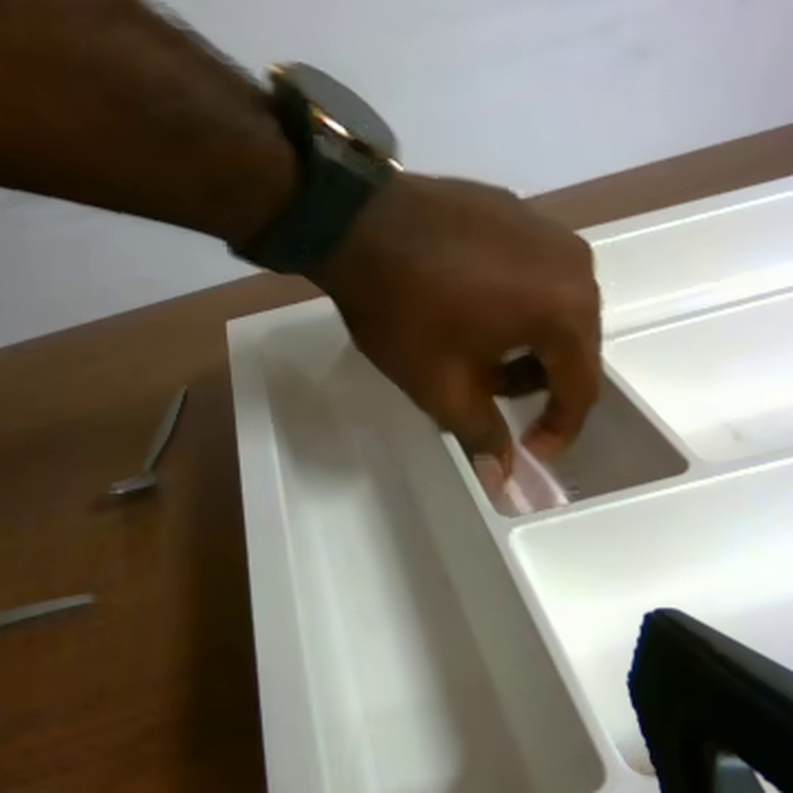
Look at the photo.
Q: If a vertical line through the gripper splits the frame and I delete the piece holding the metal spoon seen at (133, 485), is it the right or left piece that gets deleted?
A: Left.
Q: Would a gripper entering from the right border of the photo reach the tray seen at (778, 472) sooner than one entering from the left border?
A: Yes.
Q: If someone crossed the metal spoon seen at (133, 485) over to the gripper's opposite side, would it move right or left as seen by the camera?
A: Right.
